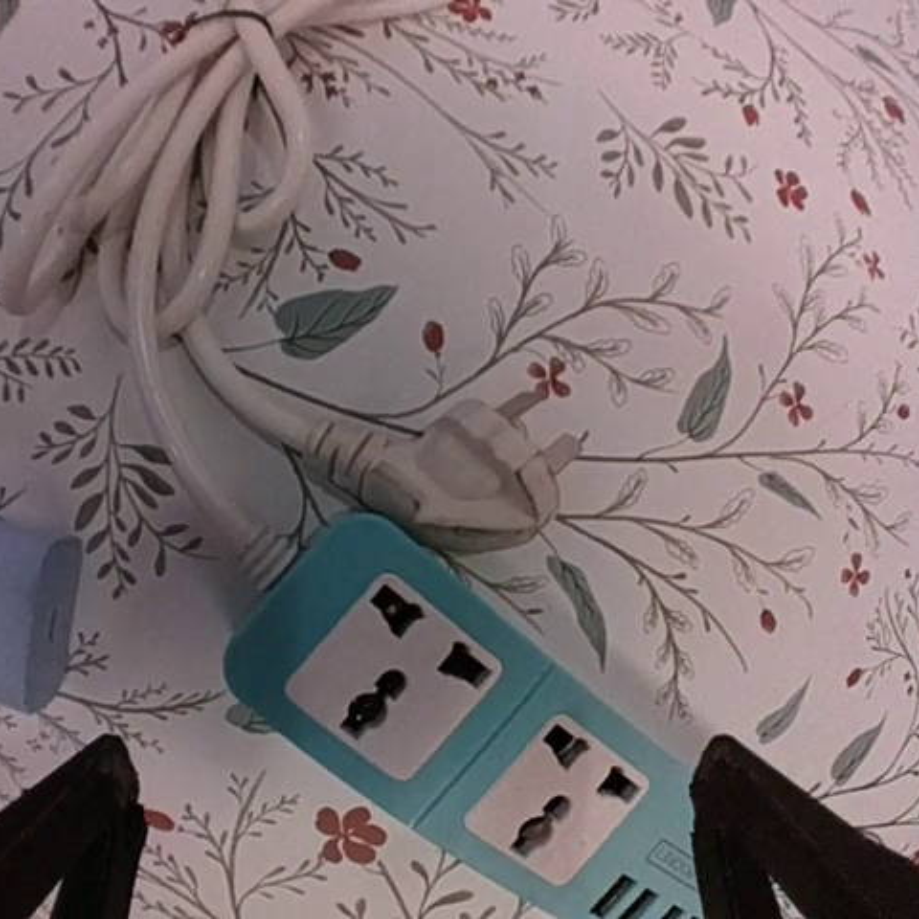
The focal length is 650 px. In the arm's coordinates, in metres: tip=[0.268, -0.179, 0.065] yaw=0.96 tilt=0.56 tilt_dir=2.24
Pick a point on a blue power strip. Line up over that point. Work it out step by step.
Blue power strip: at (370, 659)
Going straight down, the gripper lands at: (386, 722)
Error right in the picture ≈ -0.003 m
Error up in the picture ≈ 0.014 m
Picture right, in the arm's axes = (cos(yaw), sin(yaw)) = (cos(0.96), sin(0.96)) = (0.574, 0.819)
Picture up, in the arm's axes = (-sin(yaw), cos(yaw)) = (-0.819, 0.574)
Move = error right · picture right + error up · picture up = -0.003 · (0.574, 0.819) + 0.014 · (-0.819, 0.574) = (-0.013, 0.006) m
Goal = tip + move = (0.268, -0.179) + (-0.013, 0.006) = (0.255, -0.173) m
Distance to move = √((-0.013)² + 0.006²) = 0.014 m
Lined up before the move (within 0.02 m)? 0.014 < 0.02, so yes
